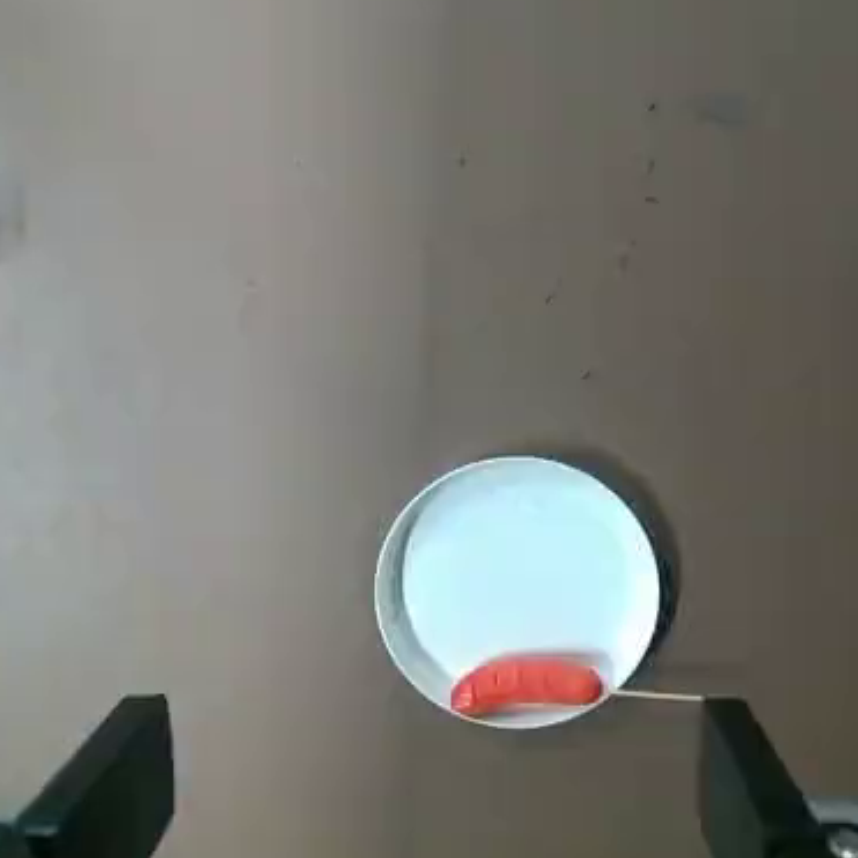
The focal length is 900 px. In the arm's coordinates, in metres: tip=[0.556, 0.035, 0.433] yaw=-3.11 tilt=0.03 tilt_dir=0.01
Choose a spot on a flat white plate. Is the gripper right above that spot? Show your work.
Flat white plate: at (521, 553)
Going straight down, the gripper lands at: (499, 400)
Gap right in the image ≈ 0.014 m
Gap up in the image ≈ -0.100 m
Image right, in the arm's axes = (cos(yaw), sin(yaw)) = (cos(-3.11), sin(-3.11)) = (-1.000, -0.032)
Image up, in the arm's axes = (-sin(yaw), cos(yaw)) = (0.032, -1.000)
Move = gap right × image right + gap up × image up = 0.014 × (-1.000, -0.032) + (-0.100) × (0.032, -1.000) = (-0.017, 0.100) m
New position = tip + move = (0.556, 0.035) + (-0.017, 0.100) = (0.539, 0.135) m
Distance to move = √((-0.017)² + 0.100²) = 0.101 m
Lined up (within 0.02 m)? 0.101 ≥ 0.02, so no
